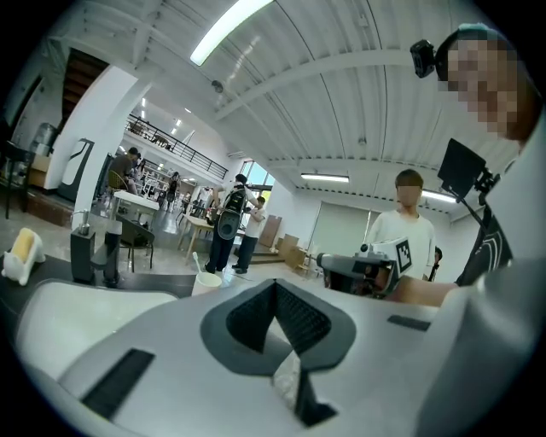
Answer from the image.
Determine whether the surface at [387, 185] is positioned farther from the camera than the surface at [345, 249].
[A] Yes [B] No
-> [B]
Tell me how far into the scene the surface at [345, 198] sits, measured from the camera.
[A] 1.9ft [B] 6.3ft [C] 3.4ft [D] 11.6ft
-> [D]
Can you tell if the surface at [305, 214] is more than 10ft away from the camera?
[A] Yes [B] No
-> [A]
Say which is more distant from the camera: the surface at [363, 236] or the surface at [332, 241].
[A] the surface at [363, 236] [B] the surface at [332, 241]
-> [B]
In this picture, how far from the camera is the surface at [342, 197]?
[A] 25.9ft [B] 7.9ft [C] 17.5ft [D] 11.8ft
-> [D]
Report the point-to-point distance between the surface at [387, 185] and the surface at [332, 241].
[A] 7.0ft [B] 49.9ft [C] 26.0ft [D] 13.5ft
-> [A]
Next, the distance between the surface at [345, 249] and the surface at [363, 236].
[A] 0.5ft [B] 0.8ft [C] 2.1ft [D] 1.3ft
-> [C]
